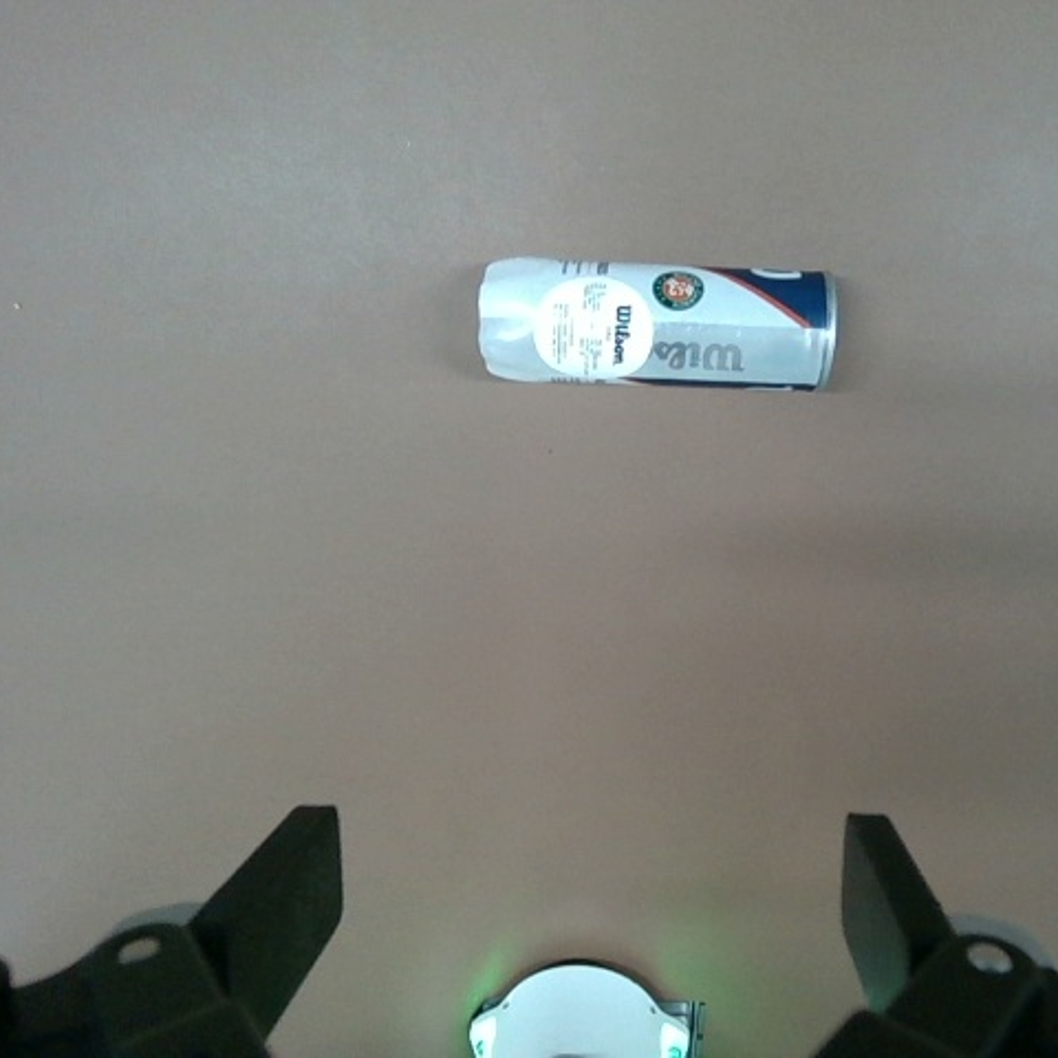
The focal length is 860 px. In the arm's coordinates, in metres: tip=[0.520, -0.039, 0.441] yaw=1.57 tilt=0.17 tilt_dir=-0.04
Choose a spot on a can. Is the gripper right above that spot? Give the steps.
Can: pixel (560, 320)
Where the gripper would land: (637, 462)
Offset right in the picture ≈ -0.042 m
Offset up in the picture ≈ 0.099 m
Picture right, in the arm's axes = (cos(yaw), sin(yaw)) = (cos(1.57), sin(1.57)) = (0.001, 1.000)
Picture up, in the arm's axes = (-sin(yaw), cos(yaw)) = (-1.000, 0.001)
Move = offset right * picture right + offset up * picture up = -0.042 * (0.001, 1.000) + 0.099 * (-1.000, 0.001) = (-0.099, -0.042) m
New position = tip + move = (0.520, -0.039) + (-0.099, -0.042) = (0.421, -0.081) m
Length of the move = sqrt((-0.099)^2 + (-0.042)^2) = 0.108 m
Lined up (within 0.02 m)? 0.108 >= 0.02, so no
